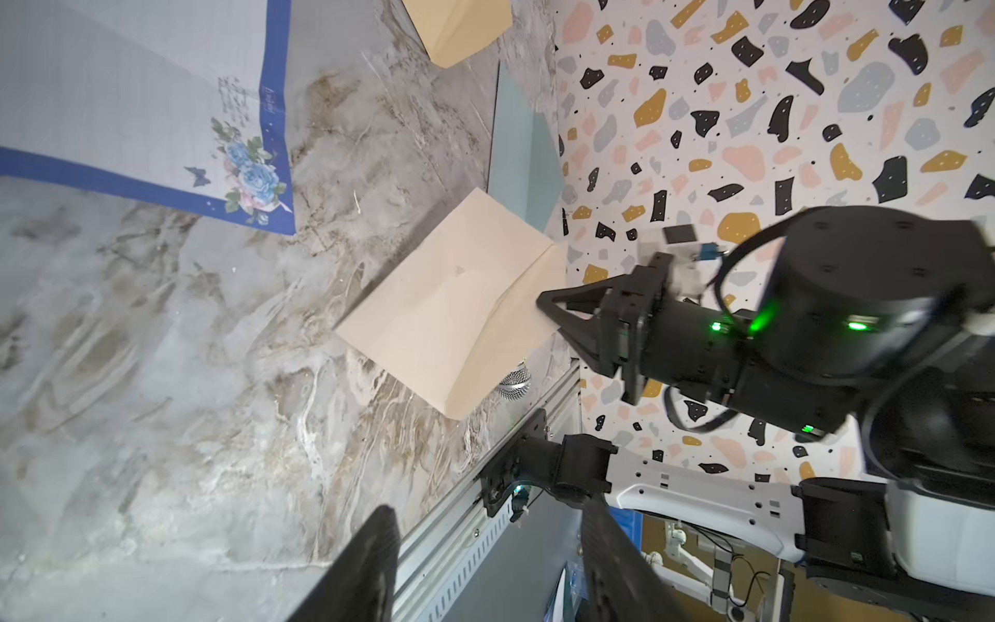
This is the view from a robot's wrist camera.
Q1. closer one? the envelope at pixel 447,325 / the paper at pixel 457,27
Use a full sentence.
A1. In the comparison between the envelope at pixel 447,325 and the paper at pixel 457,27, the closer to the camera is the envelope.

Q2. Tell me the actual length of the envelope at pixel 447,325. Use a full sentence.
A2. In the real world, the longest dimension of the envelope at pixel 447,325 is about 201 millimeters.

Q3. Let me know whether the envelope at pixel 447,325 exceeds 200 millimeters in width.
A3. No.

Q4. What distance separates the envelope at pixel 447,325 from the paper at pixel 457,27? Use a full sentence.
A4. The envelope at pixel 447,325 and the paper at pixel 457,27 are 323 millimeters apart.

